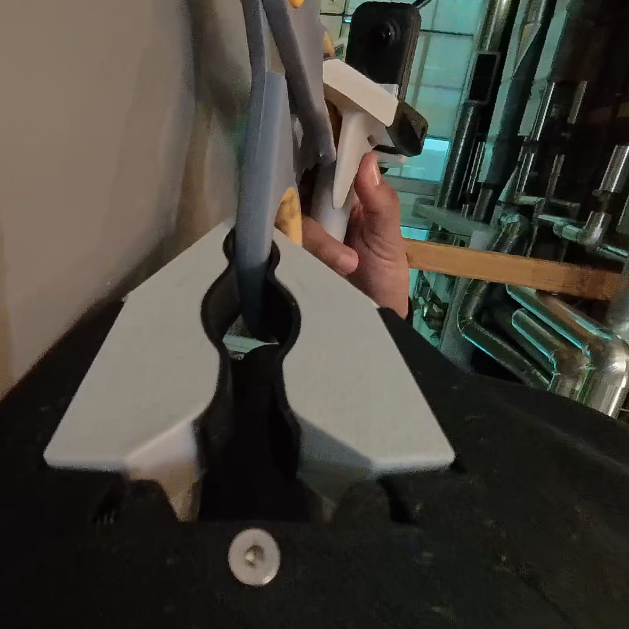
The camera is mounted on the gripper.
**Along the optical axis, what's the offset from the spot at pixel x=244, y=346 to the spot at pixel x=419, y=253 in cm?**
250.1

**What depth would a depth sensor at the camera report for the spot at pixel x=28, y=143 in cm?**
6.1

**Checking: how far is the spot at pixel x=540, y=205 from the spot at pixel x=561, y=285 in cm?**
133.8

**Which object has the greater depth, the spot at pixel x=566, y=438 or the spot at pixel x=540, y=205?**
spot at pixel x=540, y=205

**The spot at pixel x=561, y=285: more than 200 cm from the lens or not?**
yes

